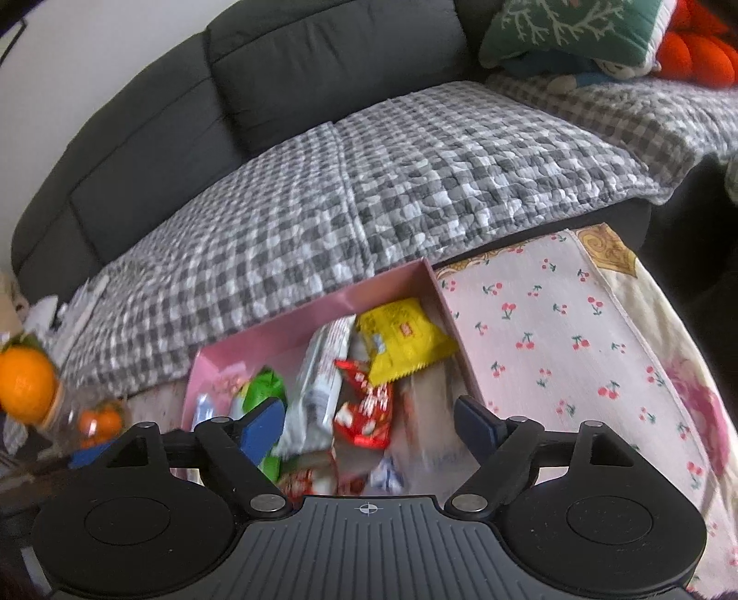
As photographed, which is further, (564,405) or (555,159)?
(555,159)

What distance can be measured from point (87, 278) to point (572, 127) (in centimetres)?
123.0

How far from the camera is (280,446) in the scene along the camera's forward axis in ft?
0.69

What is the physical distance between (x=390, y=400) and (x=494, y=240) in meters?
0.17

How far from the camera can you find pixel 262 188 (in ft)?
1.66

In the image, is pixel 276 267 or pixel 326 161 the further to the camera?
pixel 326 161

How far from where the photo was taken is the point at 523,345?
244 mm

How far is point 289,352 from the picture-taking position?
33.3 centimetres

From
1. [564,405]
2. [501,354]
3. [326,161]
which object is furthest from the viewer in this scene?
[326,161]

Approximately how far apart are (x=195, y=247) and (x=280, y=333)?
8.83 inches

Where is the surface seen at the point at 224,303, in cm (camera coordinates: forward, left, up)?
(35.1, 15.8, 1.6)

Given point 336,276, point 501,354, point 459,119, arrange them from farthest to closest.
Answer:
point 459,119, point 336,276, point 501,354

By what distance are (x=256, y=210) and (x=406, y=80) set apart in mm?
436

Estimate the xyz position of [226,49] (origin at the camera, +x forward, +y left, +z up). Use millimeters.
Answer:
(576, 340, 637)

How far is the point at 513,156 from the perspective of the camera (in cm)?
30.6

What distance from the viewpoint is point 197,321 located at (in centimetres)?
35.8

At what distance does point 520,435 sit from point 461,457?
0.417 feet

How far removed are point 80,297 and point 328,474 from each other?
3.297 ft

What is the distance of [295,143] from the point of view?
1.997ft

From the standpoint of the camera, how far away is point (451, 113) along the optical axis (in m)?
0.45

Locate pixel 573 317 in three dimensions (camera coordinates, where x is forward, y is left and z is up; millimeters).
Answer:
(237, -160, 1)

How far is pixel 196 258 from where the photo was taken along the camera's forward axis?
0.41 meters
